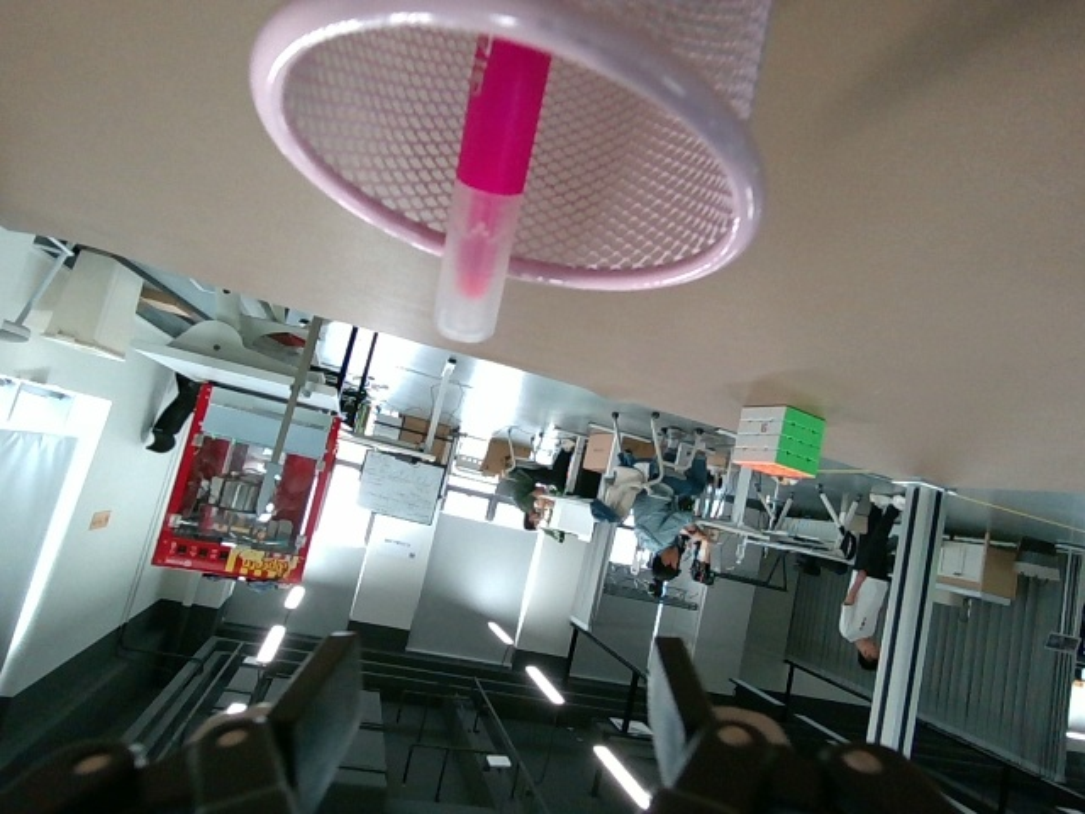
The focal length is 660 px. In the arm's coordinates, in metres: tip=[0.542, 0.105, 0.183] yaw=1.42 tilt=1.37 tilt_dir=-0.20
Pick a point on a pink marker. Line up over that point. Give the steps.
Pink marker: pixel (511, 72)
Going straight down, the gripper lands at: (651, 5)
Error right in the image ≈ -0.023 m
Error up in the image ≈ 0.055 m (as if seen from straight overhead; perspective puts the point's pixel below the landing spot)
Image right, in the arm's axes = (cos(yaw), sin(yaw)) = (cos(1.42), sin(1.42)) = (0.150, 0.989)
Image up, in the arm's axes = (-sin(yaw), cos(yaw)) = (-0.989, 0.150)
Move = error right × image right + error up × image up = -0.023 × (0.150, 0.989) + 0.055 × (-0.989, 0.150) = (-0.058, -0.014) m
New position = tip + move = (0.542, 0.105) + (-0.058, -0.014) = (0.484, 0.091) m
Distance to move = √((-0.058)² + (-0.014)²) = 0.060 m
Already lined up (within 0.02 m)? 0.060 ≥ 0.02, so no
